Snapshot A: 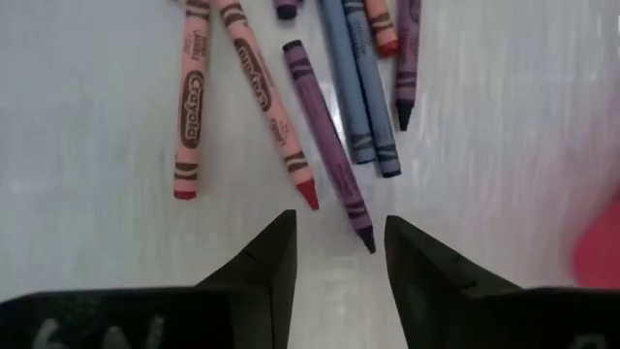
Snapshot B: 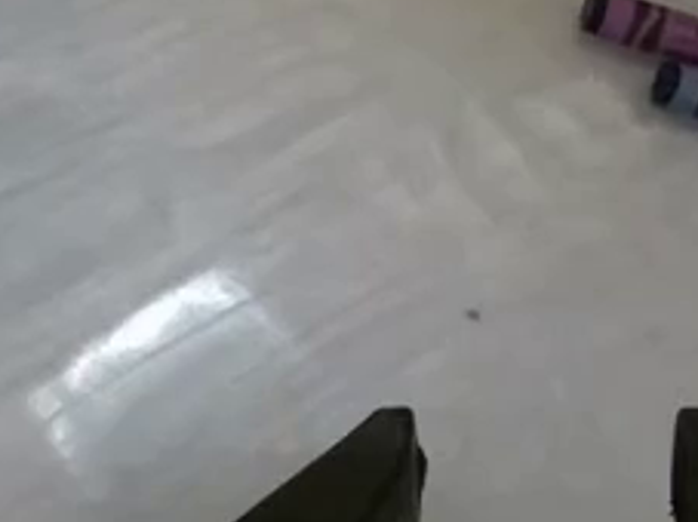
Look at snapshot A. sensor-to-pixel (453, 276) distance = 2.6 in
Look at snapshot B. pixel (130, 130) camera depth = 6.5 in
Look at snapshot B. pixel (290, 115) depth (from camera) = 6.7 in
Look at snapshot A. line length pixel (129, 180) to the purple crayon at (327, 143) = 3.5 in
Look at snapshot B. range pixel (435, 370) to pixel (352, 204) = 1.2 in
